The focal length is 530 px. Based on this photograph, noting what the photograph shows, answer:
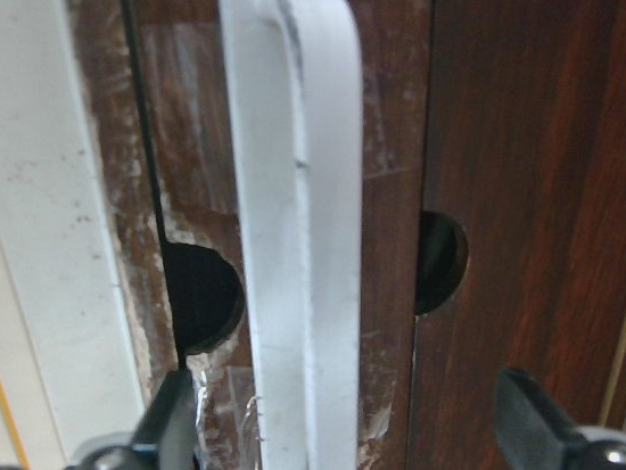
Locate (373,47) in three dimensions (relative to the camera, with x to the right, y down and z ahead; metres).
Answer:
(0.016, -0.050, 0.143)

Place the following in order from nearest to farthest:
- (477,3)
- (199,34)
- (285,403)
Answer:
(199,34) → (477,3) → (285,403)

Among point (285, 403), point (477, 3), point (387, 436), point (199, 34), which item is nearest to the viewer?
point (199, 34)

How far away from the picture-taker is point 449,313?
188 millimetres

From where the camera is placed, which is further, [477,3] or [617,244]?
[617,244]

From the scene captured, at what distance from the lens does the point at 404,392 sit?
19.5 centimetres

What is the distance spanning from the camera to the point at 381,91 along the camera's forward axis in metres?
0.149

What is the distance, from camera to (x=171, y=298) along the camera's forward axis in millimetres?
157

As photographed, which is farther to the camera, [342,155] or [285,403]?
[285,403]

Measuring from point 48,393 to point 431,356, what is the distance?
5.05 inches

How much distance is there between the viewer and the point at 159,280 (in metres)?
0.149

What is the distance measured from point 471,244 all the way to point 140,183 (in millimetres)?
108

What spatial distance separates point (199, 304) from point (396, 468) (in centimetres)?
10.8

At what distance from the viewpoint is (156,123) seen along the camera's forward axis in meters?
0.133

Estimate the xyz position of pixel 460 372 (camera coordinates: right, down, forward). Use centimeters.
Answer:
(5.6, 5.2, 20.2)

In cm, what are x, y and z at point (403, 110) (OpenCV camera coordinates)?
(2.6, -3.5, 15.3)

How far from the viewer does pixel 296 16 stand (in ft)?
0.346

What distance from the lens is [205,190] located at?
143mm

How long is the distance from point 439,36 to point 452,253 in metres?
0.070

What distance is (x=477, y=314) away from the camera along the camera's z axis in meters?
0.193

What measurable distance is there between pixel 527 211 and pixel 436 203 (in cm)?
3.6

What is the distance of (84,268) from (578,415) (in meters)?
0.214

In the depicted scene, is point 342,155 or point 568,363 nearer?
point 342,155
